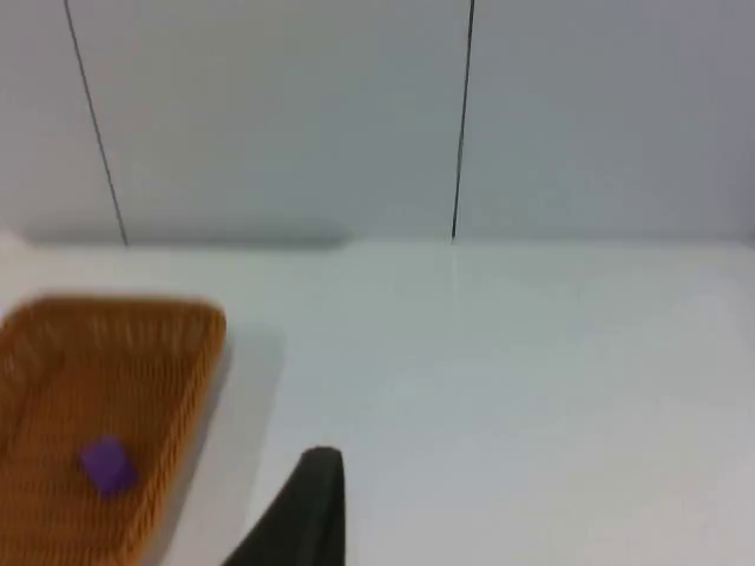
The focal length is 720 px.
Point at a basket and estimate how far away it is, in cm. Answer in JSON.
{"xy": [92, 368], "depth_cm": 67.6}
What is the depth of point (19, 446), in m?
0.599
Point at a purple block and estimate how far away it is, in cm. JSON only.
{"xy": [109, 468], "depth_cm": 54.7}
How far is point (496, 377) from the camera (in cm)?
67.6
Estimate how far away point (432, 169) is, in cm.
81.4
